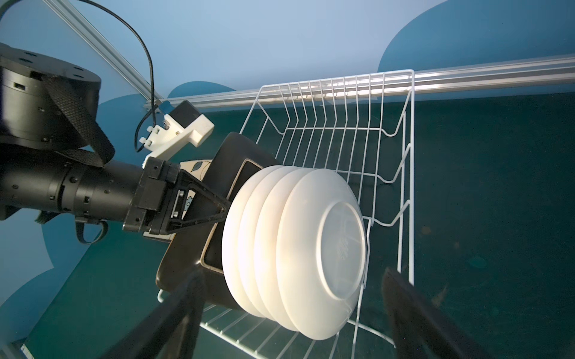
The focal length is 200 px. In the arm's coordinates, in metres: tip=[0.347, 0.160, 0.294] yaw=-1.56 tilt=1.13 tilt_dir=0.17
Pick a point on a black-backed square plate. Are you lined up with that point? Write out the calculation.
Black-backed square plate: at (223, 161)
Where the gripper would land, going straight down: (342, 312)
Gap right in the image ≈ -0.117 m
Gap up in the image ≈ 0.151 m
Image right, in the arm's axes = (cos(yaw), sin(yaw)) = (cos(-1.56), sin(-1.56)) = (0.011, -1.000)
Image up, in the arm's axes = (-sin(yaw), cos(yaw)) = (1.000, 0.011)
Move = gap right × image right + gap up × image up = -0.117 × (0.011, -1.000) + 0.151 × (1.000, 0.011) = (0.150, 0.119) m
Goal = tip + move = (0.347, 0.160) + (0.150, 0.119) = (0.497, 0.279) m
Distance to move = √(0.150² + 0.119²) = 0.191 m
Lined up (within 0.02 m)? 0.191 ≥ 0.02, so no
